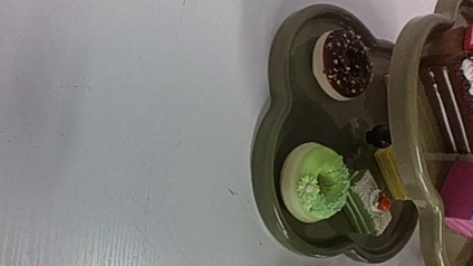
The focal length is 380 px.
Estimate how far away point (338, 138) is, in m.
0.355
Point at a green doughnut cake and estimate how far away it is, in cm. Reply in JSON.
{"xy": [314, 174], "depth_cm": 30.2}
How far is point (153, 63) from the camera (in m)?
0.282
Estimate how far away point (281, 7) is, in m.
0.336
